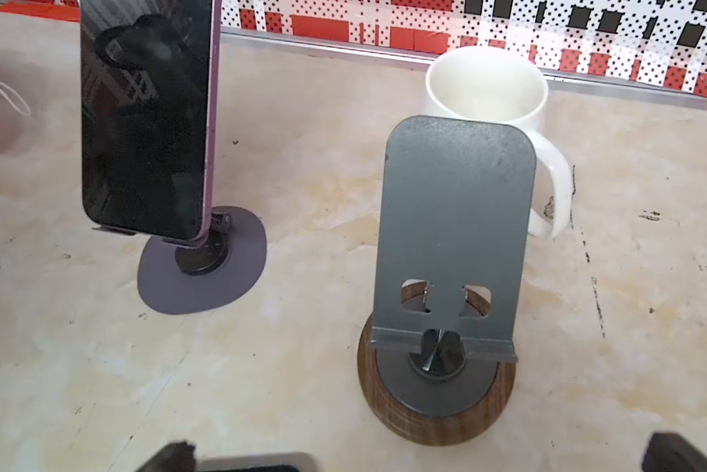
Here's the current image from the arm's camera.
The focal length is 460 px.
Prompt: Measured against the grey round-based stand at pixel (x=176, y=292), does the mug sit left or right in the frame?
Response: right

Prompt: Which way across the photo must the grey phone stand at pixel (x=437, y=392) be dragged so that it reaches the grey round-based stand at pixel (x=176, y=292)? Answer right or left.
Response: left

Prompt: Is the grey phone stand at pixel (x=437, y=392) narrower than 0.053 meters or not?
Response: no

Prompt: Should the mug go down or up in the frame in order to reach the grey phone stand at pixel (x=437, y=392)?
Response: down

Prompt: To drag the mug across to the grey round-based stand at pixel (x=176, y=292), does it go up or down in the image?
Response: down

